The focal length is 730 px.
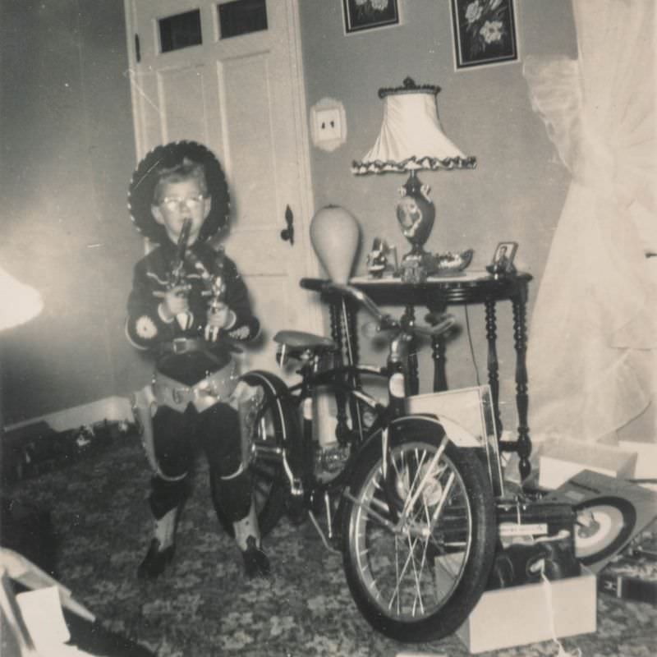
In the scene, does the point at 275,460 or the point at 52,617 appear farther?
the point at 275,460

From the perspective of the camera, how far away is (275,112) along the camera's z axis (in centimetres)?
332

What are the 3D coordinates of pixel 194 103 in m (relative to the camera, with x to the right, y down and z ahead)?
(-0.65, -1.10, 3.55)

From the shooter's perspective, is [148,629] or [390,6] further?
[390,6]

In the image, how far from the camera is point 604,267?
2686 millimetres

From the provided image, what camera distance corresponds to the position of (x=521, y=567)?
1842 mm

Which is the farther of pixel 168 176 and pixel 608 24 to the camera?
pixel 608 24

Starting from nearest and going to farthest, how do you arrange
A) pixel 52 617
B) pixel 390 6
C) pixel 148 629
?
1. pixel 52 617
2. pixel 148 629
3. pixel 390 6

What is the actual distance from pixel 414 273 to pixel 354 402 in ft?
2.01

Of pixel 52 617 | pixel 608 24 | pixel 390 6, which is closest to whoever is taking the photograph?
pixel 52 617

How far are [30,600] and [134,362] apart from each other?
9.09 feet

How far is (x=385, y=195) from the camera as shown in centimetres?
316

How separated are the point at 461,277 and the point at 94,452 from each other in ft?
6.48

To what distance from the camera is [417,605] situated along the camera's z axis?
2.00 m

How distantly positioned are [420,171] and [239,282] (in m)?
1.21

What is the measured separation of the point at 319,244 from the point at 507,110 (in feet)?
2.98

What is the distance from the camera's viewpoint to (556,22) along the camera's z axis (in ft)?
8.81

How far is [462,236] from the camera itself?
3010 millimetres

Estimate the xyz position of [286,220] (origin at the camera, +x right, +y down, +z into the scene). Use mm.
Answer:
(-196, -501, 3379)

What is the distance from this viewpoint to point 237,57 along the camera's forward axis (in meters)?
3.40

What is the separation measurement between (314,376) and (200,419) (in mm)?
357

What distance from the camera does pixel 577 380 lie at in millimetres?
2807

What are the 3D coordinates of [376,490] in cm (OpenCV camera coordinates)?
(15, 51, 230)
